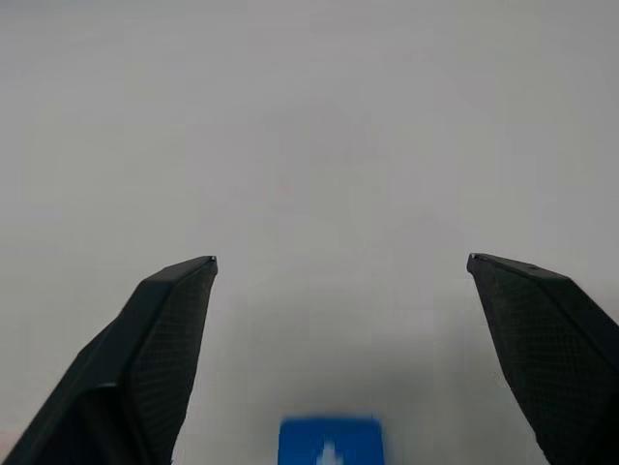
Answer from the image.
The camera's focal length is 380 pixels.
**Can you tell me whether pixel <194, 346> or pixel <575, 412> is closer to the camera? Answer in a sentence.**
Checking pixel <194, 346> against pixel <575, 412>, the one with less depth is pixel <575, 412>.

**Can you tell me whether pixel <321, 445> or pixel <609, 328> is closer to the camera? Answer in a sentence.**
Checking pixel <321, 445> against pixel <609, 328>, the one with less depth is pixel <609, 328>.

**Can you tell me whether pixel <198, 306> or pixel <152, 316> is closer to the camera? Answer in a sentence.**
Checking pixel <198, 306> against pixel <152, 316>, the one with less depth is pixel <152, 316>.

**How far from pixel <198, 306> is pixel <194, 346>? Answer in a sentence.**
Going straight from pixel <194, 346> to pixel <198, 306> covers 0.9 cm.

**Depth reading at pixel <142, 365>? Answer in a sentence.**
From where the picture was taken, pixel <142, 365> is about 6.0 cm away.

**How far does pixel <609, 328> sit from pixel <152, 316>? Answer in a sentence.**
The distance separating pixel <152, 316> and pixel <609, 328> is roughly 7.7 cm.

